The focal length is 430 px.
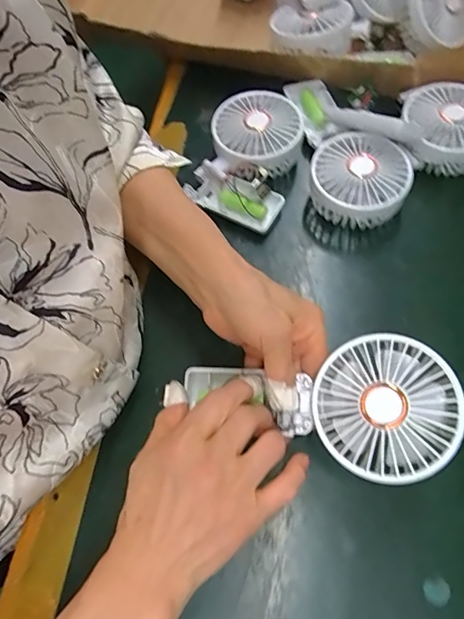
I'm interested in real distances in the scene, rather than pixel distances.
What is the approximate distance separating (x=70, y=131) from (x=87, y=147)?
15mm

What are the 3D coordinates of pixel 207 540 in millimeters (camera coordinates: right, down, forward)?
(-14, 127, 237)

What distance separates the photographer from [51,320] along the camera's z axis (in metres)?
0.263

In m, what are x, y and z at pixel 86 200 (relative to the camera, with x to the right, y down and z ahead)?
(-0.087, -0.065, 0.256)

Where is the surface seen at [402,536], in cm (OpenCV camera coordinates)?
(11.7, 15.7, 29.7)

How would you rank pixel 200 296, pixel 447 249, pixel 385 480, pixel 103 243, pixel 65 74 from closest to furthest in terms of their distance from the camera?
pixel 65 74 < pixel 385 480 < pixel 103 243 < pixel 200 296 < pixel 447 249

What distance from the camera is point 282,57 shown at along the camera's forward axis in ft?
1.530

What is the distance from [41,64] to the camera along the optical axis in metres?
0.220

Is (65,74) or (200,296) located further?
(200,296)

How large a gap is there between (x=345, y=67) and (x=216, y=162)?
0.567 ft

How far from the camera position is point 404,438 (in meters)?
0.252

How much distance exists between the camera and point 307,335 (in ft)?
0.973

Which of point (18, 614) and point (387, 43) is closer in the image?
point (18, 614)

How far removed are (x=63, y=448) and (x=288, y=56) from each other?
44.1 cm

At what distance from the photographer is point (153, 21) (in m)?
0.593

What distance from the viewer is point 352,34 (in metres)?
0.465

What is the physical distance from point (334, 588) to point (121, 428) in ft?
0.622

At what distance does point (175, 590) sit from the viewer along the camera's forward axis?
0.231 m

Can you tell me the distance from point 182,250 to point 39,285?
0.104 metres

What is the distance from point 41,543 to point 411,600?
10.25 inches

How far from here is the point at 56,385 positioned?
27.8cm

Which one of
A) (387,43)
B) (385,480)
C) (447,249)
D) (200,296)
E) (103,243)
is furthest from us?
(387,43)

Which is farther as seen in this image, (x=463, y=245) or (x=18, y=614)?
(x=463, y=245)
